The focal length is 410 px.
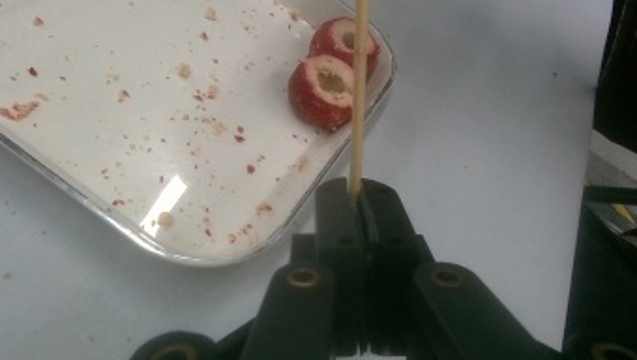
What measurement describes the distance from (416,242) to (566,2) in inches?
14.76

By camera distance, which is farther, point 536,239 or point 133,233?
point 536,239

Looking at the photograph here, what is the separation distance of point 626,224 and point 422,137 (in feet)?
4.913

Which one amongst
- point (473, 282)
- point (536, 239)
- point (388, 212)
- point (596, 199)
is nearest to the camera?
point (473, 282)

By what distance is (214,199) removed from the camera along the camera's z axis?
0.141m

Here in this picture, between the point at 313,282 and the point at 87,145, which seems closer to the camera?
the point at 313,282

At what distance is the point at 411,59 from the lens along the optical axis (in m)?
0.231

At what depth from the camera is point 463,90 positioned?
235 mm

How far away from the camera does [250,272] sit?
13.6 centimetres

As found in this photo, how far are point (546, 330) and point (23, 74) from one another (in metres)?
0.225

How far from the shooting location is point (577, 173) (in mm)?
238

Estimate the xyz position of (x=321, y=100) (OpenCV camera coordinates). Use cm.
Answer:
(0.1, -3.1, 16.0)

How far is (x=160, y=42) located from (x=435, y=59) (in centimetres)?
15.3

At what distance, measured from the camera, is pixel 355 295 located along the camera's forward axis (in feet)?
0.250

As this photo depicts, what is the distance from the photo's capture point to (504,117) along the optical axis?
23.7 centimetres

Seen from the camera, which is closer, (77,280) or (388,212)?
(388,212)

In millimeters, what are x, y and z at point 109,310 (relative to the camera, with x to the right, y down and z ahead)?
(-60, 38, 115)

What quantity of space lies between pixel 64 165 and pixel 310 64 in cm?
9.6

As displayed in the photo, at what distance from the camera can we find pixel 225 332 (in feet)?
0.406

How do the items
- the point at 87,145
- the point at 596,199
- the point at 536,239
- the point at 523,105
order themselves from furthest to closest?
the point at 596,199 > the point at 523,105 > the point at 536,239 > the point at 87,145

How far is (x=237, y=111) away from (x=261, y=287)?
0.233 ft

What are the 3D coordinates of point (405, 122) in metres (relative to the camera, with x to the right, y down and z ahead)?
(0.043, -0.028, 0.202)

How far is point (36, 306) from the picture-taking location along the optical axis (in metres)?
0.109
